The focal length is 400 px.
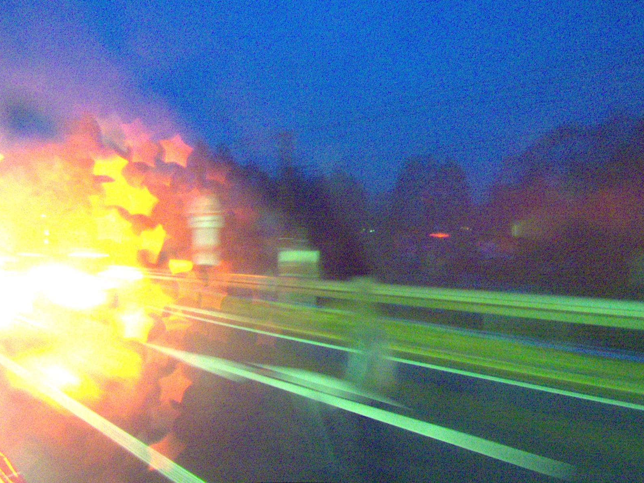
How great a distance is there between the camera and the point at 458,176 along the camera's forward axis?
758 inches

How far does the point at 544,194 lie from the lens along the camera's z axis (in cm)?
4083

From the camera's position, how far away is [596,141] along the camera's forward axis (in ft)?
134

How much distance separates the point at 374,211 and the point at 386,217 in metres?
0.84

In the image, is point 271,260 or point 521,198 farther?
point 521,198

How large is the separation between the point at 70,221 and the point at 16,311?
4755 centimetres

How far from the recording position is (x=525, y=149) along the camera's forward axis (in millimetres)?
43078

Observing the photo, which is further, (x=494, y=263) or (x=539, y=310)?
(x=494, y=263)

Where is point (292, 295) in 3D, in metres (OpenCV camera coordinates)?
(-0.57, 1.01, 7.69)

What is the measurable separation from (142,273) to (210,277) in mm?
2155

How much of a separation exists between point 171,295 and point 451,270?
13.8 m

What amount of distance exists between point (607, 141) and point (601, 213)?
6.73 m

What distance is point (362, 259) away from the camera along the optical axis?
79.5ft

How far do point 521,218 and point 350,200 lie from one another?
2349 centimetres

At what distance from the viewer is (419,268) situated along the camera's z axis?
2043cm

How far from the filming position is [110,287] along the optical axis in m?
7.07

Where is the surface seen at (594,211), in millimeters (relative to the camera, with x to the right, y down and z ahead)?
(27009, -2854, 41652)

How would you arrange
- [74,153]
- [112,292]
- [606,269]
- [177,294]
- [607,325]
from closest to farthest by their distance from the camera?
[607,325]
[112,292]
[177,294]
[606,269]
[74,153]

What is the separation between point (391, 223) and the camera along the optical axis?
1049 inches

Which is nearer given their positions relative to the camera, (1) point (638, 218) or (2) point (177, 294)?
(2) point (177, 294)

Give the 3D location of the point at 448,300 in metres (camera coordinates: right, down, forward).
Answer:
(1.80, 0.81, 5.82)

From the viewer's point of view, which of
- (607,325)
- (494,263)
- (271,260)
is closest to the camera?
(607,325)

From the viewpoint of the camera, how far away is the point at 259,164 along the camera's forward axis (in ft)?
59.3
